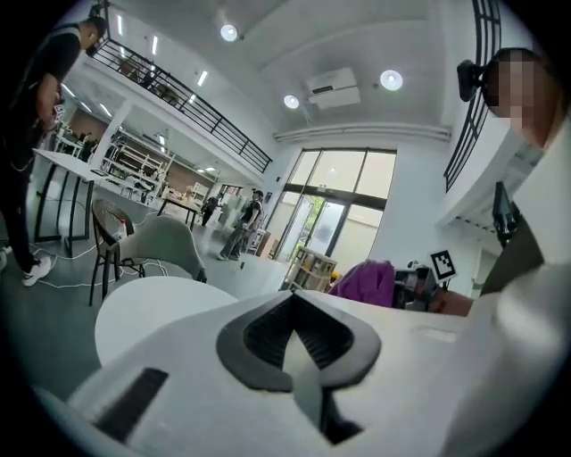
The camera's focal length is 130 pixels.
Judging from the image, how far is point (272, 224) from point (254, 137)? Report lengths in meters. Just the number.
3.534
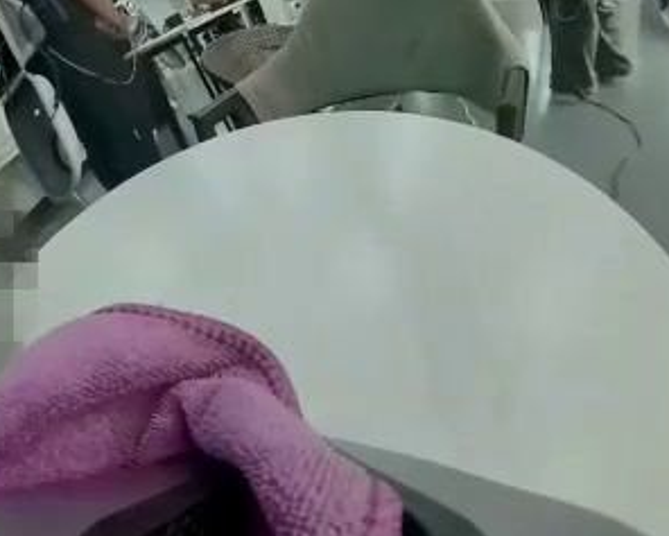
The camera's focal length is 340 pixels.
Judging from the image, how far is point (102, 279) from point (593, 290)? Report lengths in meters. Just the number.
0.304
